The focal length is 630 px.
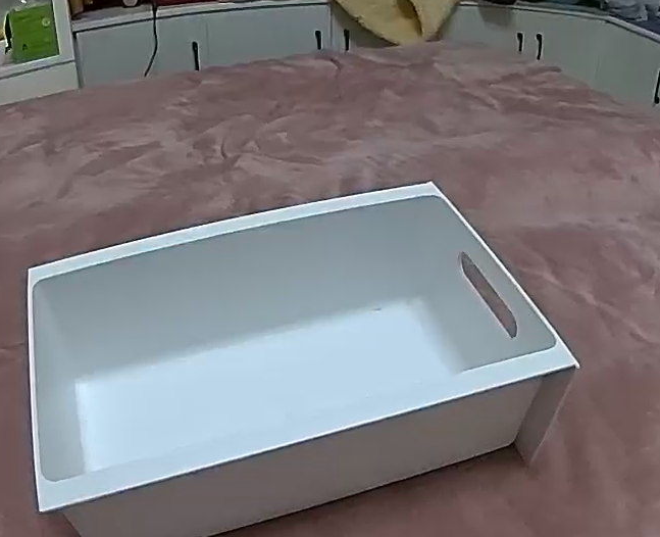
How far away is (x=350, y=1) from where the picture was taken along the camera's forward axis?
1.680 meters

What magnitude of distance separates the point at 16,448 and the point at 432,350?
0.310 metres

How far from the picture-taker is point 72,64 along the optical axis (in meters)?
1.213

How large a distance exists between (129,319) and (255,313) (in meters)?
0.093

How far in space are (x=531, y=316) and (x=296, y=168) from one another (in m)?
0.398

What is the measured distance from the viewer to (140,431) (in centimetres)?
39.8

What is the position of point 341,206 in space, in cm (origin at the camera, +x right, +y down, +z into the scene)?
(0.8, -4.3, 43.1)

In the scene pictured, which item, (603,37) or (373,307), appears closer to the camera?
(373,307)

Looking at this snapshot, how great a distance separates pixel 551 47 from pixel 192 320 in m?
1.989

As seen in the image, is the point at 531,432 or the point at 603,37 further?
the point at 603,37

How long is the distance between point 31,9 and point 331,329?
42.03 inches

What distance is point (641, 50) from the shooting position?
1919mm

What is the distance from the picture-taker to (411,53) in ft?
4.088

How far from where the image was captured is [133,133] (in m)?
0.911

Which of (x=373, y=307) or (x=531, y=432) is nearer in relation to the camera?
(x=531, y=432)

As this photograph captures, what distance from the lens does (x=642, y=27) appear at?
6.265ft

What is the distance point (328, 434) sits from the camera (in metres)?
0.287

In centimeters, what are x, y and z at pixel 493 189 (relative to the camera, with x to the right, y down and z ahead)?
(16.5, -8.5, 62.3)

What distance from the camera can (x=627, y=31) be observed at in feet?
6.425

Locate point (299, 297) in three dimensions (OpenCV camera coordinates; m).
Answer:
(-0.022, 0.021, 0.462)

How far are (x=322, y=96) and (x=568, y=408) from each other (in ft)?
2.379

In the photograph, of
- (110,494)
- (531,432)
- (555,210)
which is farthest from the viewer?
(555,210)

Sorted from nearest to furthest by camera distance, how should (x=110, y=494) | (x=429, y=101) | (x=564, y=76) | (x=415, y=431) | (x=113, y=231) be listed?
1. (x=110, y=494)
2. (x=415, y=431)
3. (x=113, y=231)
4. (x=429, y=101)
5. (x=564, y=76)
